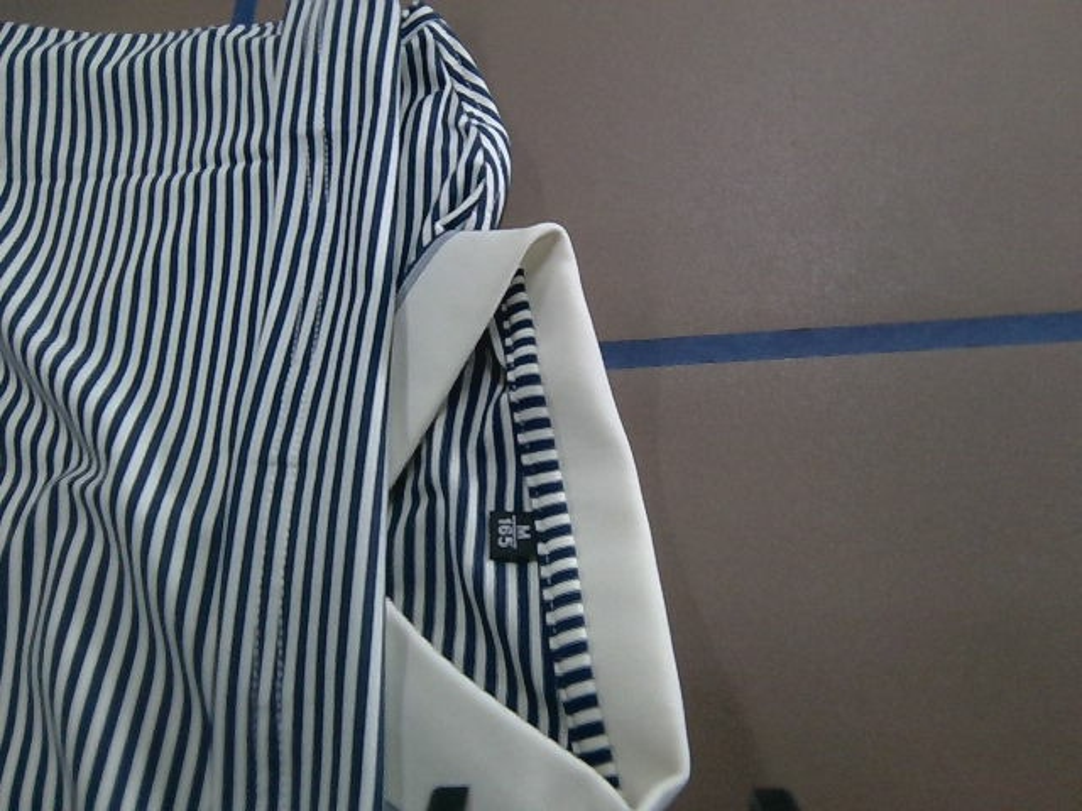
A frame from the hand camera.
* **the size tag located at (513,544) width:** 13 mm
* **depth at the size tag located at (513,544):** 221 mm
